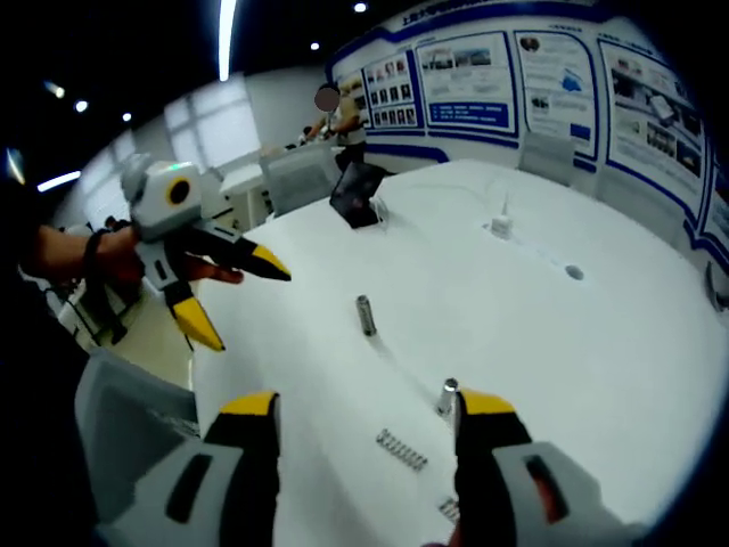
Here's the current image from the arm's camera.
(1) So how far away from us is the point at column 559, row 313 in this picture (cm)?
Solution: Maybe 25.1 centimeters.
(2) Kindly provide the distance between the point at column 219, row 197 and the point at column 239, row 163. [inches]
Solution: Close to 28.1 inches.
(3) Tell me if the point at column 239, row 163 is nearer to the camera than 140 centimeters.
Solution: No.
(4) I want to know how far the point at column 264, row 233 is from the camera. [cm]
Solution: It's roughly 61.2 centimeters from the lens.
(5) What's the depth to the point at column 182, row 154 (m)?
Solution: Around 2.701 meters.
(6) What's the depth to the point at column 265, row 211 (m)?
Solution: Depth: 2.321 meters.
